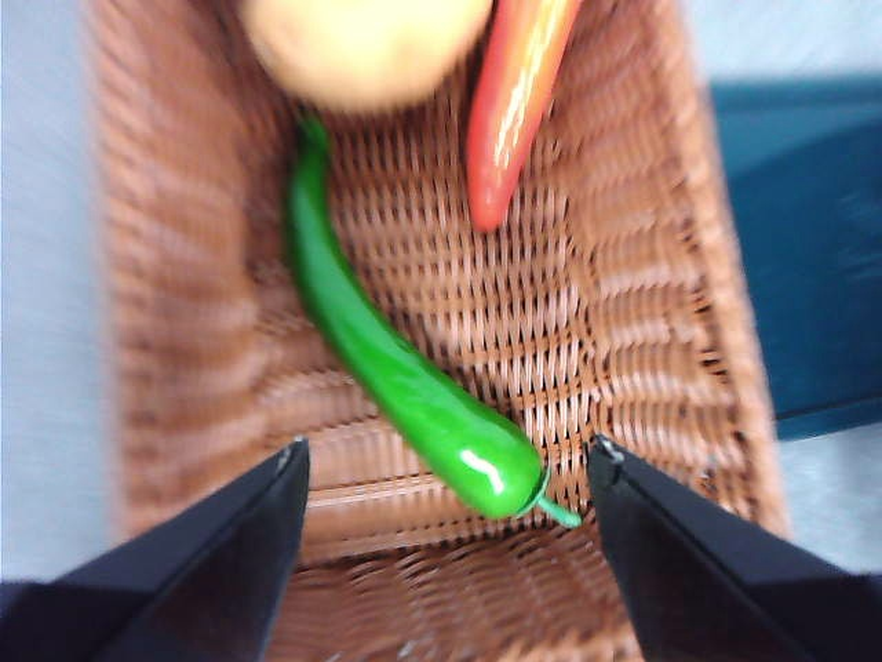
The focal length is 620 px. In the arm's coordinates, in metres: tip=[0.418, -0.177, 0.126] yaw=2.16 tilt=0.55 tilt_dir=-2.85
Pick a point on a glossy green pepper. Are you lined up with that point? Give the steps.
Glossy green pepper: pixel (400, 373)
Going straight down, the gripper lands at: (408, 450)
Offset right in the picture ≈ -0.003 m
Offset up in the picture ≈ 0.026 m
Picture right, in the arm's axes = (cos(yaw), sin(yaw)) = (cos(2.16), sin(2.16)) = (-0.556, 0.831)
Picture up, in the arm's axes = (-sin(yaw), cos(yaw)) = (-0.831, -0.556)
Move = offset right × picture right + offset up × picture up = -0.003 × (-0.556, 0.831) + 0.026 × (-0.831, -0.556) = (-0.020, -0.017) m
Goal = tip + move = (0.418, -0.177) + (-0.020, -0.017) = (0.398, -0.194) m
Distance to move = √((-0.020)² + (-0.017)²) = 0.026 m
Lined up (within 0.02 m)? 0.026 ≥ 0.02, so no
